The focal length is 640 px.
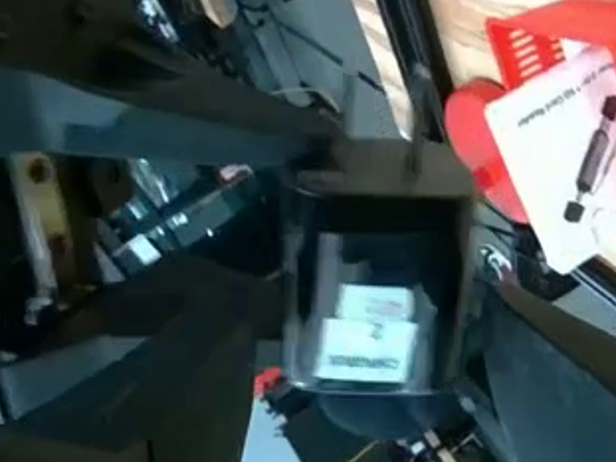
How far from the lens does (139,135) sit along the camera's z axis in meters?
0.119

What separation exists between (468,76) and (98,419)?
0.595m

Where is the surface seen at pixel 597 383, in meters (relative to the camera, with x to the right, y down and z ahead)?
(0.032, 0.017, 0.071)

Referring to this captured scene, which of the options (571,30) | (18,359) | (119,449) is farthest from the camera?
(571,30)

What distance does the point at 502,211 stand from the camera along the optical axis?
0.647 m

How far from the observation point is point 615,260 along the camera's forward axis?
0.556 meters

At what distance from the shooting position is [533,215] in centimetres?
37.8

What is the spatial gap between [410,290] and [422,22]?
1.797 feet

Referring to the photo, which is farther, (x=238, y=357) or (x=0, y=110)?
(x=0, y=110)

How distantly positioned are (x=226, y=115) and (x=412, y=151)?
3.5 centimetres

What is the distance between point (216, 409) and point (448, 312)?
45 mm

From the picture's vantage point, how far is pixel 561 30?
0.343m

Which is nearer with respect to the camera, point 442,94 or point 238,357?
point 238,357

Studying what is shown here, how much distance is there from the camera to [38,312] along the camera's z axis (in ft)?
0.545

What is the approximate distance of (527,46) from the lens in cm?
41.2

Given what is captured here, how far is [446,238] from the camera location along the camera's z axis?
10.3cm

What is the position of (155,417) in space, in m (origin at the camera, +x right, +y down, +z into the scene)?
(-0.015, 0.018, 0.063)

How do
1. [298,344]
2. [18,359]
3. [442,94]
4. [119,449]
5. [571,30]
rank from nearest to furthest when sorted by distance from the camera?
[119,449], [298,344], [18,359], [571,30], [442,94]

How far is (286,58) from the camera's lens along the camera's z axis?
5.094 metres

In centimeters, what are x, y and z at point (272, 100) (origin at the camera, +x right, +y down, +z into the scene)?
(-0.7, -2.6, 12.6)

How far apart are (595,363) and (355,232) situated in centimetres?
4.0

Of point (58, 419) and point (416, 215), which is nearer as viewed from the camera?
point (58, 419)
